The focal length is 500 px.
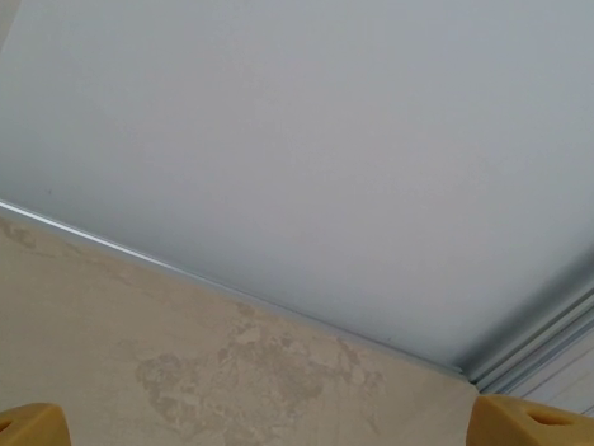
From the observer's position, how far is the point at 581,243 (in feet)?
2.87

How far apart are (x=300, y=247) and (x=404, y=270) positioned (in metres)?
0.19

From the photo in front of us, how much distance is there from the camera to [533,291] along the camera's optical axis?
0.93 m

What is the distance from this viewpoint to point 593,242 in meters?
0.88

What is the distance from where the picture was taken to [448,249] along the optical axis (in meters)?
0.80

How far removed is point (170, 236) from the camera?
0.65 metres

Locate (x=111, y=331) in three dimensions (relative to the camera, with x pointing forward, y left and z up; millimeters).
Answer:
(439, 171, -99)

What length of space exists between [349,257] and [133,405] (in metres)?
0.43

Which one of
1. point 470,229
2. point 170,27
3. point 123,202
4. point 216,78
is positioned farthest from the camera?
point 470,229

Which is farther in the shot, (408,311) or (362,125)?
(408,311)

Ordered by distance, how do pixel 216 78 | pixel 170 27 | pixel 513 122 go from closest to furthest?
1. pixel 170 27
2. pixel 216 78
3. pixel 513 122

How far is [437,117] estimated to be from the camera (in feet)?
2.11

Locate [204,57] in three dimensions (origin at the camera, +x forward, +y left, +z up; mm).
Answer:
(524, 98, 175)

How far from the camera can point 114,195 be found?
595 mm

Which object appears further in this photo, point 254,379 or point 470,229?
point 470,229

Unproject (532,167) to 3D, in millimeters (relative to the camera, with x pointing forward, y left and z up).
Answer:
(737, -337, 80)

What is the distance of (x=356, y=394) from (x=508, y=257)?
1.289 feet

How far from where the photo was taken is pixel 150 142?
567mm

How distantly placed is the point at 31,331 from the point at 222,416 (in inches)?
7.31

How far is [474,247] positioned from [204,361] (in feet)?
1.66

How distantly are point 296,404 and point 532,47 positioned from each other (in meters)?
0.50

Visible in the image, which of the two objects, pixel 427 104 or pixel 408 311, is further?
pixel 408 311

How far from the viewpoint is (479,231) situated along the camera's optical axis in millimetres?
795
